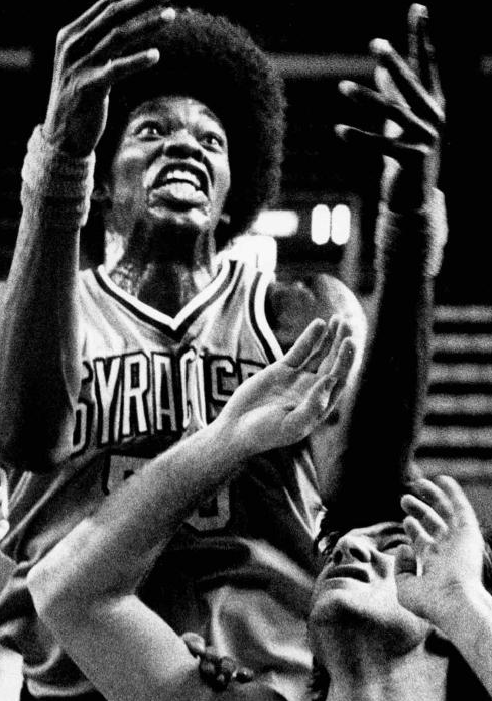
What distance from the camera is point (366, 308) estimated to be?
342 centimetres

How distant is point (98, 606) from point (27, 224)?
27.7 inches

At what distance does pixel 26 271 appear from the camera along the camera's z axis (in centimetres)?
338

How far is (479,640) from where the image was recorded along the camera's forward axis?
3167 millimetres

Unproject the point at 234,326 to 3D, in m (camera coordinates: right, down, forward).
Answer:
(-0.02, -0.04, 3.50)

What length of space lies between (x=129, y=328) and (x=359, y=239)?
0.46 metres

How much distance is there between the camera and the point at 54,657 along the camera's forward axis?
11.1ft

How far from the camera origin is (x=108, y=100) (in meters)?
3.44

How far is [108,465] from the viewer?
342 cm

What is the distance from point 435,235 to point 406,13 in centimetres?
45

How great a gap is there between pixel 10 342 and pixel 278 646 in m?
0.73

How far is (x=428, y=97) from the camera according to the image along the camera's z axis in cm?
347

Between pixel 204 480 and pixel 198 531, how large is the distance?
0.31 feet

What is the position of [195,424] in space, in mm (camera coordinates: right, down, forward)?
(-93, 136, 3447)

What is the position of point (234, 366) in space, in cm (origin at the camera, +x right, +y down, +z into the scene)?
(-2, 3, 348)

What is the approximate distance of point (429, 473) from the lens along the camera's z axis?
3.42 meters

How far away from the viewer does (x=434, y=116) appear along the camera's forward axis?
11.3 feet

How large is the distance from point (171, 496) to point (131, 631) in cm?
26
